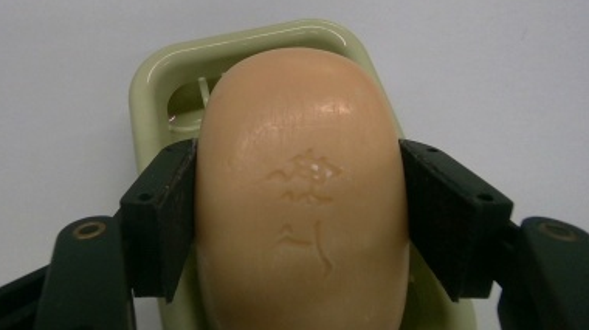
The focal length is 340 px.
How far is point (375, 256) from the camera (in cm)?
7.5
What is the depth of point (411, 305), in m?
0.103
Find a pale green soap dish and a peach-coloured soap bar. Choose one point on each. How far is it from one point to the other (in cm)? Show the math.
Pale green soap dish: at (179, 75), depth ≈ 11.9 cm
Peach-coloured soap bar: at (301, 223), depth ≈ 7.3 cm
Gap across the image ≈ 5.7 cm
Depth gap = 11.9 − 7.3 = 4.6 cm
Straight-line distance = √(gap across the image² + depth gap²) = √(5.7² + 4.6²) = 7.3 cm
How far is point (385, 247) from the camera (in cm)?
7.7
